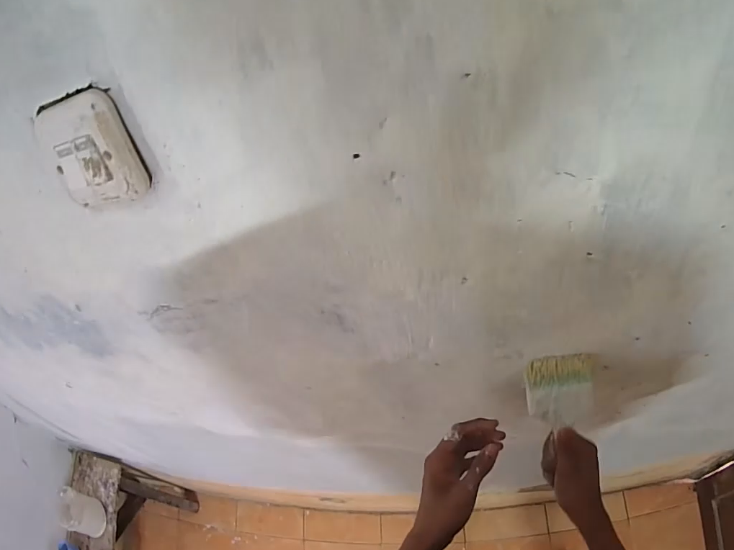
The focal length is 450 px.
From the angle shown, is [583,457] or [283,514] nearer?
[583,457]

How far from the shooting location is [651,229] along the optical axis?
255mm

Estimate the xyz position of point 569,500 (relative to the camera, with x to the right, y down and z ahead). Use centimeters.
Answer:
(21.0, 26.0, 41.4)

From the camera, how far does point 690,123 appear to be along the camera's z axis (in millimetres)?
183

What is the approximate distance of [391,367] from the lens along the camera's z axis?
44.4 centimetres

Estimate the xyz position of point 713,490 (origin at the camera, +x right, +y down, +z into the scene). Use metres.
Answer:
(1.107, 0.782, 1.031)

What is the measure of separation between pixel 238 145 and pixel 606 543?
0.518 meters

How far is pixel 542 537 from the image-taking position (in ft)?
4.136

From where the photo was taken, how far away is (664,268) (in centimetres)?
28.9

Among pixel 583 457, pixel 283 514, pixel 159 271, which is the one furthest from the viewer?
pixel 283 514

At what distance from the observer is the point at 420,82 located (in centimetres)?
19.5

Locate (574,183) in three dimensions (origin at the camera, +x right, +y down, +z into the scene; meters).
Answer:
(0.119, -0.054, 0.233)

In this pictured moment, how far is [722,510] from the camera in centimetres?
94.7

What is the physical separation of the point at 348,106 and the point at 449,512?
1.218ft

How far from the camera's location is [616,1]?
0.144 m

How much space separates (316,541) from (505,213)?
1.582 meters

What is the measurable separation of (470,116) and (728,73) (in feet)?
0.470

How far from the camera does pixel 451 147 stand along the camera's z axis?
224 millimetres

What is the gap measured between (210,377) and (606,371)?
18.22 inches

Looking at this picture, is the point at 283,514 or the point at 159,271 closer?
the point at 159,271

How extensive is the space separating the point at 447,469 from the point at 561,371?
0.155m

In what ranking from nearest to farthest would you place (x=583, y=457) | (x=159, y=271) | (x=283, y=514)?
(x=159, y=271) < (x=583, y=457) < (x=283, y=514)
